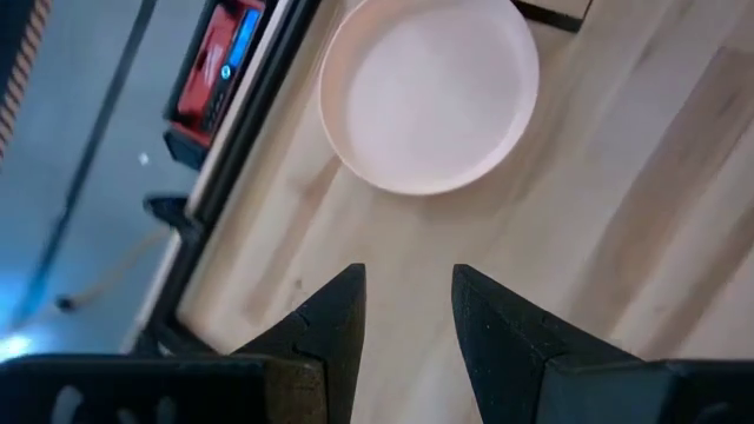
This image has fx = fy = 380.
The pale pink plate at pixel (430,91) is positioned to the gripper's right.
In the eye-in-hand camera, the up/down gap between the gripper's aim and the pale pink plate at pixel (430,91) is 4 cm up.
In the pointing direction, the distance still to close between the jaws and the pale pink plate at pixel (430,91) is 26 cm.
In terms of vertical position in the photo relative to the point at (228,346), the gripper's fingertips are further up.
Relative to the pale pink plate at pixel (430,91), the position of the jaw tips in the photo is lower.
